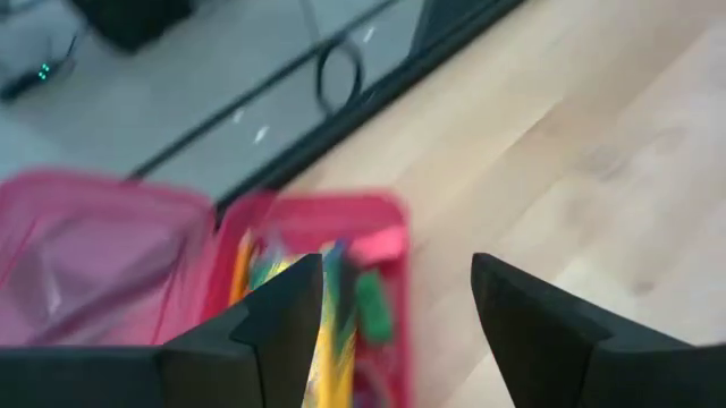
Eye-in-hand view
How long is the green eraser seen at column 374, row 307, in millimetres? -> 44
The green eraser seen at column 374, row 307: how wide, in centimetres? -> 2.0
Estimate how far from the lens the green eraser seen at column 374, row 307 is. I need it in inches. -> 8.9
